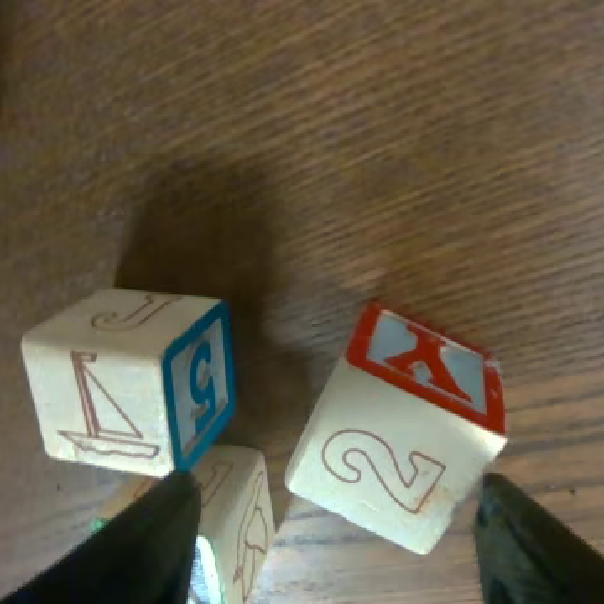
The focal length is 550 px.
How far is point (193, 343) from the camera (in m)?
0.109
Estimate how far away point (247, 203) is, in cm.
11.6
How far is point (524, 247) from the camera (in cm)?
10.6
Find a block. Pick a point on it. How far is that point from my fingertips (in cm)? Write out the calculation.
Where the fingertips would meet: pixel (333, 500), depth ≈ 9.5 cm
Block: pixel (403, 437), depth ≈ 9.2 cm
Forward = object depth - fingertip depth = 9.2 - 9.5 = -0.3 cm
Right of the fingertips ≈ 1.2 cm
Down from the fingertips ≈ -1.2 cm
Total distance = √(forward² + right² + down²) = √((-0.3)² + 1.2² + (-1.2)²) = 1.7 cm
